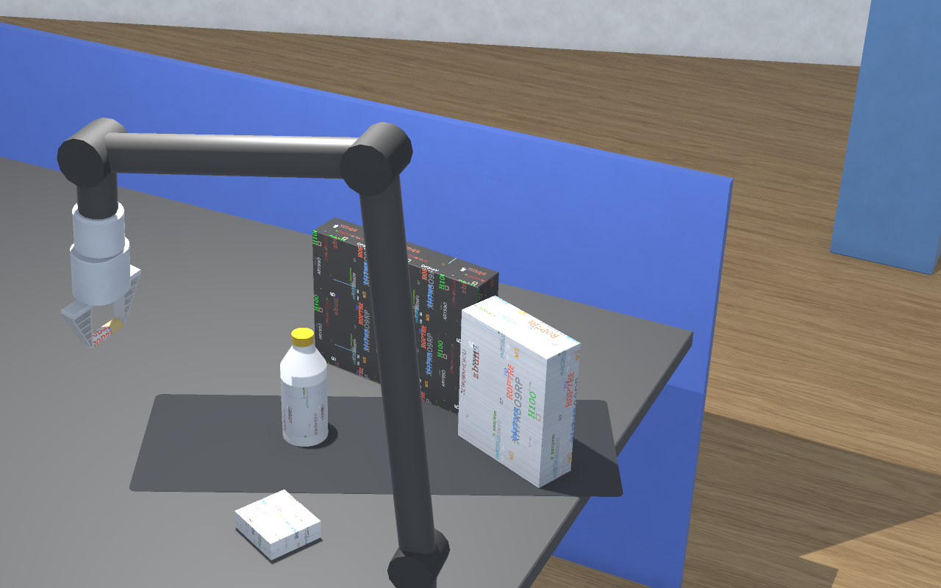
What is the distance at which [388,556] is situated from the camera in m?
1.91

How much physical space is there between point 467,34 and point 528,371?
3.42 metres

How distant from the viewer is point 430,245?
105.07 inches

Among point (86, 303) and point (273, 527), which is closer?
point (86, 303)

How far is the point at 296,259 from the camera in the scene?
2.59 meters

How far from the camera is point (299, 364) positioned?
81.06 inches

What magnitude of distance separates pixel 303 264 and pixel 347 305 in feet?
1.21

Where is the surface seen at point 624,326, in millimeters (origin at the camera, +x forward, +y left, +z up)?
(2429, -246, -52)

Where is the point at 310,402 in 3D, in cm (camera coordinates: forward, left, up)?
(208.1, 21.9, -14.9)

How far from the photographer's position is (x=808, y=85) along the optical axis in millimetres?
5014

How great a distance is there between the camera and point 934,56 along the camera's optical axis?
3.63m

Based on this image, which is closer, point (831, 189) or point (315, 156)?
point (315, 156)

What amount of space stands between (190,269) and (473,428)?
68.2 cm

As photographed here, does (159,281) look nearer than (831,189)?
Yes

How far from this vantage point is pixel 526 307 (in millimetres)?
2473

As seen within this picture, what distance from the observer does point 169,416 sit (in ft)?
7.12

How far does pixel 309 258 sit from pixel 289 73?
97.85 inches
